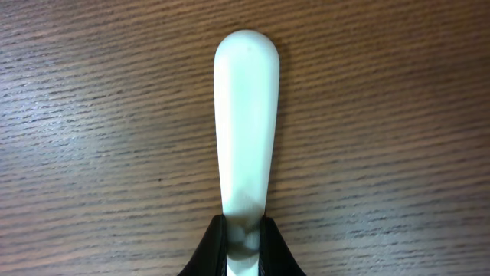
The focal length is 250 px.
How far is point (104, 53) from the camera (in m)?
0.091
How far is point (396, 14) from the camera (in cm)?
8.7
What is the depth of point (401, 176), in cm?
9.5
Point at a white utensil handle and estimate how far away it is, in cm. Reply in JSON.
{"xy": [247, 57], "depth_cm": 8.3}
